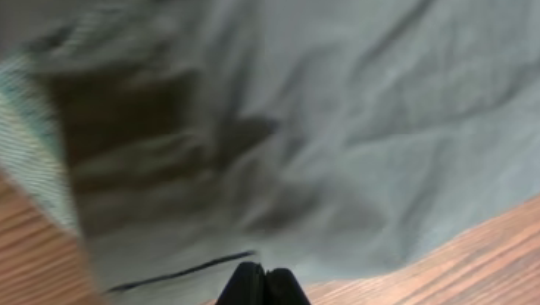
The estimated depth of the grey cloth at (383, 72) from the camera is 18.5 cm.
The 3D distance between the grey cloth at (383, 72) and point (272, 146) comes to 5.2 cm.
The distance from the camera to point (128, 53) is 16.5 cm.
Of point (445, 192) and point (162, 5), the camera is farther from point (445, 192).
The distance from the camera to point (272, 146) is 18.8 cm.
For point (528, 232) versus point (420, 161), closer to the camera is point (420, 161).
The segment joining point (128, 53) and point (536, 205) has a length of 21.3 cm.
